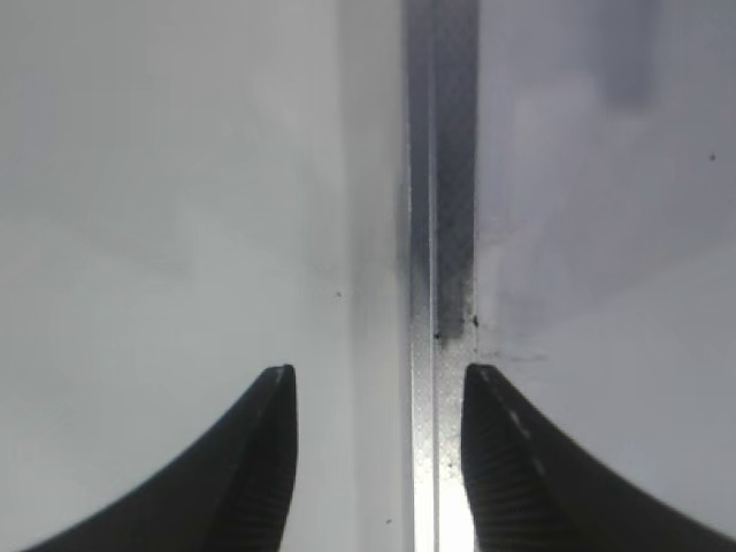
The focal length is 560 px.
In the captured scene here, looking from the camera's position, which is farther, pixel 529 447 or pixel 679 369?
pixel 679 369

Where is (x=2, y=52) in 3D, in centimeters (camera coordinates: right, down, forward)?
(-9.3, -5.2, 14.5)

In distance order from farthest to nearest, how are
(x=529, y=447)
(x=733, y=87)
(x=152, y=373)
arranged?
1. (x=152, y=373)
2. (x=733, y=87)
3. (x=529, y=447)

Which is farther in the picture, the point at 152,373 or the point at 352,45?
the point at 152,373

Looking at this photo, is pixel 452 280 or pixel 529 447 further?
pixel 452 280

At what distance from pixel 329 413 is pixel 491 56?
10.8cm

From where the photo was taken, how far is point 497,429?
0.092m

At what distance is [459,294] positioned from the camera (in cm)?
15.5

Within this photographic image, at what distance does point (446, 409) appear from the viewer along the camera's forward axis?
164 mm

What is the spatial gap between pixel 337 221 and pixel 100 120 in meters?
0.067

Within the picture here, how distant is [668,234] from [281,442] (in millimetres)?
112

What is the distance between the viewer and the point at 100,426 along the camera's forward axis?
0.172 meters

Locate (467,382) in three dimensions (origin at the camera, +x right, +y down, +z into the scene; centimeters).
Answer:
(1.9, 2.4, 10.9)

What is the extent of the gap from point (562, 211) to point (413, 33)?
5.9 cm

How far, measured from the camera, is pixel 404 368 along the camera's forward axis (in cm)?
16.4

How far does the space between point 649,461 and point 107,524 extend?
0.153m

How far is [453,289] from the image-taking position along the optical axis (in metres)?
0.155

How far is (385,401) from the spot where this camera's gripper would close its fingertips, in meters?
0.048

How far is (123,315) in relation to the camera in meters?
0.163

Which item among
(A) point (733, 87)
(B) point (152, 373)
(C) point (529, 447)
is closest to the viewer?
(C) point (529, 447)

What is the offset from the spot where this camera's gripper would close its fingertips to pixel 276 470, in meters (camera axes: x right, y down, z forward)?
(-0.019, 0.002, -0.020)

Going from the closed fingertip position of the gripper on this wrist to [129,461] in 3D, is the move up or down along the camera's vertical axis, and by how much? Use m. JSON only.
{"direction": "down", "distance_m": 0.027}

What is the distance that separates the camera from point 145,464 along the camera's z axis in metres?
0.175

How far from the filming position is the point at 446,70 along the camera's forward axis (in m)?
0.141

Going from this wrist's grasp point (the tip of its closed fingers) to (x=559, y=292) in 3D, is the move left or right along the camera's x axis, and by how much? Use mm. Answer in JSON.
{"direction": "right", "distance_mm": 49}

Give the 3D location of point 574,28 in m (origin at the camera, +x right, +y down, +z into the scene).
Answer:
(0.049, -0.055, 0.137)

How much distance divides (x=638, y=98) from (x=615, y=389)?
7.9 centimetres
